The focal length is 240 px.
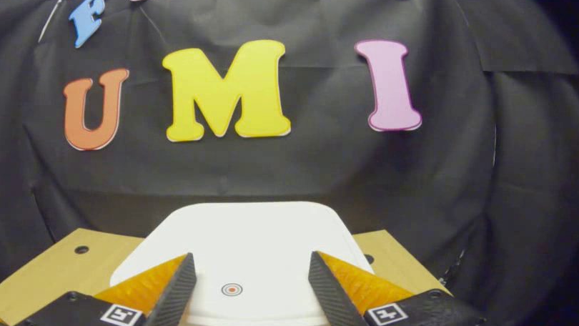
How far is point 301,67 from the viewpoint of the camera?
1.857 ft

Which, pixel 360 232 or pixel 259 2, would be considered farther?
pixel 360 232

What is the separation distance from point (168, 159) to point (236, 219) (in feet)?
1.46

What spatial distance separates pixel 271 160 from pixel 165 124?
320mm

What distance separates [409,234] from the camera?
69.6cm

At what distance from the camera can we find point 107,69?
51.0 centimetres

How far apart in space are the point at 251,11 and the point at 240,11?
0.105 ft

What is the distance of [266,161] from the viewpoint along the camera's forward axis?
0.61 m

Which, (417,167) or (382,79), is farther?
(417,167)

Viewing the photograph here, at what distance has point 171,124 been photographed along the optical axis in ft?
1.87

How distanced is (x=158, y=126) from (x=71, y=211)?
59.0 cm

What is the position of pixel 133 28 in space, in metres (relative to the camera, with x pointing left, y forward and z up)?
(0.489, 0.501, 0.516)

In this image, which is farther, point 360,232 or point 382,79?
point 360,232

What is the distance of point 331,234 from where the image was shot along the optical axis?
0.22m

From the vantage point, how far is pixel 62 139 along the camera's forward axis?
507 mm

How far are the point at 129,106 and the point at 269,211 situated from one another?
583 millimetres

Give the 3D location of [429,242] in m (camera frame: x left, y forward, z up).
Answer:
(-0.533, 0.685, -0.322)

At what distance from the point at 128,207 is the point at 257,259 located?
0.65 m

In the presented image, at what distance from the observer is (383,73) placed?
1.836 ft

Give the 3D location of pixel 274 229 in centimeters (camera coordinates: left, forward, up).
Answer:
(1.5, 23.4, -8.0)

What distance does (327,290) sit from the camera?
0.377ft
